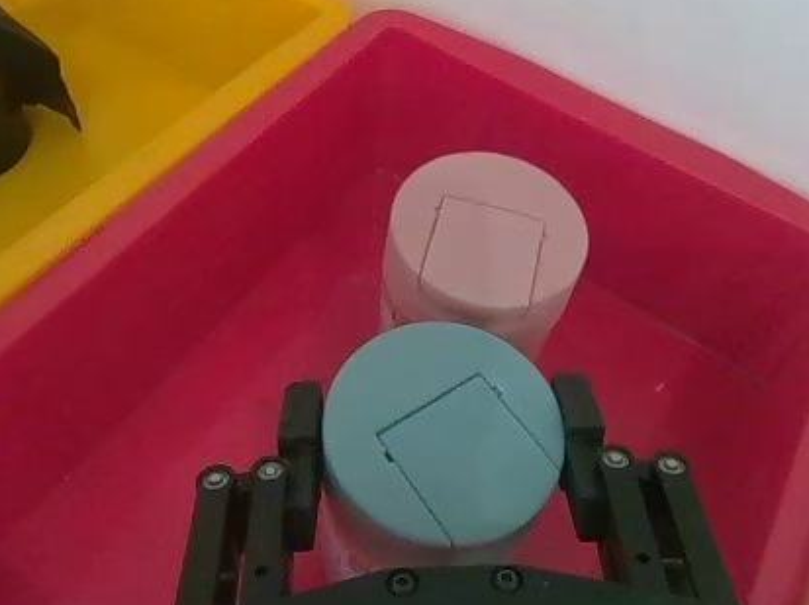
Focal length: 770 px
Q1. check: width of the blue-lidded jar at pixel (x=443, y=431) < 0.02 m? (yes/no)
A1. No.

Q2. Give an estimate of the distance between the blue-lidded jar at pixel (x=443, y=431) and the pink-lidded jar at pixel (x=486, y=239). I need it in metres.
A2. 0.048 m.

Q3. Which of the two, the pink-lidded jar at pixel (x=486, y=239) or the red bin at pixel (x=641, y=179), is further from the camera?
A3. The red bin.

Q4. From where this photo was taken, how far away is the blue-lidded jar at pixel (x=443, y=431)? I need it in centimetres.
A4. 16.2 cm.

